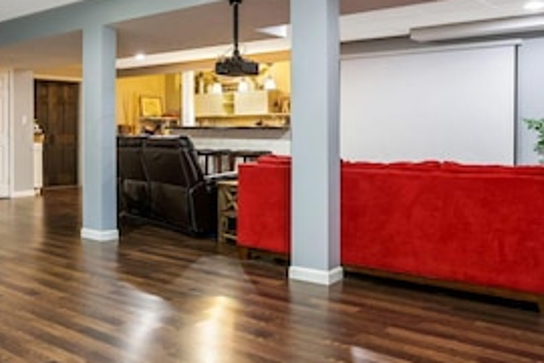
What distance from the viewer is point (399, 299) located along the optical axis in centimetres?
428

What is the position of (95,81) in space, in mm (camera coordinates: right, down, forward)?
(-1814, -1023, 5827)

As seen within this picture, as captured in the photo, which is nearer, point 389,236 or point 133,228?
point 389,236

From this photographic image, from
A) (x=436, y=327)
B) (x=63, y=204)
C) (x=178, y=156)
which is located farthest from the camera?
(x=63, y=204)

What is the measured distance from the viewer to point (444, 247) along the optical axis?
14.5ft

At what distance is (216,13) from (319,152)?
6.18ft

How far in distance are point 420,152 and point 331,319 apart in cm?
609

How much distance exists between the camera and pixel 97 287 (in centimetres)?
418

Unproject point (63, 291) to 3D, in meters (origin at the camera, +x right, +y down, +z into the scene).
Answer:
(-1.47, 0.77, 4.04)

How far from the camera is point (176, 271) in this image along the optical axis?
189 inches

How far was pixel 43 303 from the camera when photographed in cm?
374

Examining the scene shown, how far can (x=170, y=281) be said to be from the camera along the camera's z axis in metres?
4.47

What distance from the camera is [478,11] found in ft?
24.5

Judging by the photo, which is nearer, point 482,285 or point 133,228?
point 482,285

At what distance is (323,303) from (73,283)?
1.77 metres

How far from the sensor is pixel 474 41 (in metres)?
8.79

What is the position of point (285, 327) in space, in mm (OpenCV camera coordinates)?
(41, 814, 3532)

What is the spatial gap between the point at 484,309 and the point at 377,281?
0.81 m

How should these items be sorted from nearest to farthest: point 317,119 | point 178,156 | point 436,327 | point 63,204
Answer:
point 436,327, point 317,119, point 178,156, point 63,204

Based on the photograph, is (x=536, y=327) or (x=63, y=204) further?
(x=63, y=204)

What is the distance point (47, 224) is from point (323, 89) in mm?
4082

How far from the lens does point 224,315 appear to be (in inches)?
145

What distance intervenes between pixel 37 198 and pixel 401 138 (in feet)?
19.2
